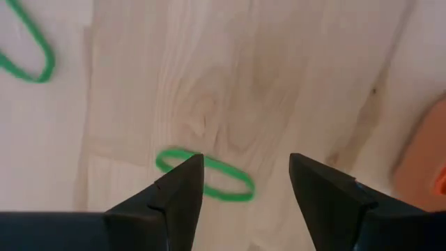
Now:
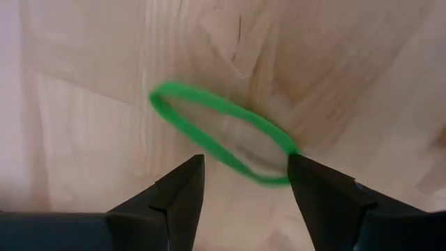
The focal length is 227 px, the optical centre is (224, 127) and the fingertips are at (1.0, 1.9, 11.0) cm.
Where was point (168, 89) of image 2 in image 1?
[168, 155]
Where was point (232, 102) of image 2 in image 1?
[206, 157]
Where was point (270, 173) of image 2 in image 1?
[236, 192]
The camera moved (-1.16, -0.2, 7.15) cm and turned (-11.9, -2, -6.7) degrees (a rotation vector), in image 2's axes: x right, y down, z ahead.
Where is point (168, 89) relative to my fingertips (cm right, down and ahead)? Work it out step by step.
In image 1: (168, 155)
Lens distortion: small
Without the rotation = (168, 155) rotated by (11.9, 2, 6.7) degrees = (176, 102)
Shift in y = 102 - 89 = 13 px
Pixels from centre = 102 - 127 = -25 px
Depth = (focal length * move down - pixels from centre * move ahead) / shift = (227 * (-0.2) - (-25) * 7.15) / 13 = (-45.4 - (-178.75)) / 13 = 133.35 / 13 = 10.3 cm
Right of the camera = (x - centre x) * depth / focal length = (168 - 224) * 10.3 / 227 = -2.5 cm
Down from the camera = (y - centre y) * depth / focal length = (89 - 127) * 10.3 / 227 = -1.7 cm
Offset = (right, down, depth) - fingertips = (-2.5, -1.7, 10.3) - (1.0, 1.9, 11.0) = (-3.5, -3.6, -0.7) cm
Between the fingers? no
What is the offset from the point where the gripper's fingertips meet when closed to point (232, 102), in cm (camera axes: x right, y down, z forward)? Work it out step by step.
In image 1: (206, 157)
Lens distortion: small
Without the rotation = (206, 157) rotated by (11.9, 2, 6.7) degrees = (213, 108)
Shift in x = 213 - 232 = -19 px
Pixels from centre = 213 - 224 = -11 px
Depth = (focal length * move right - pixels from centre * move ahead) / shift = (227 * (-1.16) - (-11) * 7.15) / (-19) = (-263.32 - (-78.65)) / (-19) = -184.67 / (-19) = 9.7 cm
Right of the camera = (x - centre x) * depth / focal length = (232 - 224) * 9.7 / 227 = 0.3 cm
Down from the camera = (y - centre y) * depth / focal length = (102 - 127) * 9.7 / 227 = -1.1 cm
Offset = (right, down, depth) - fingertips = (0.3, -1.1, 9.7) - (1.0, 1.9, 11.0) = (-0.7, -3.0, -1.3) cm
Between the fingers? no
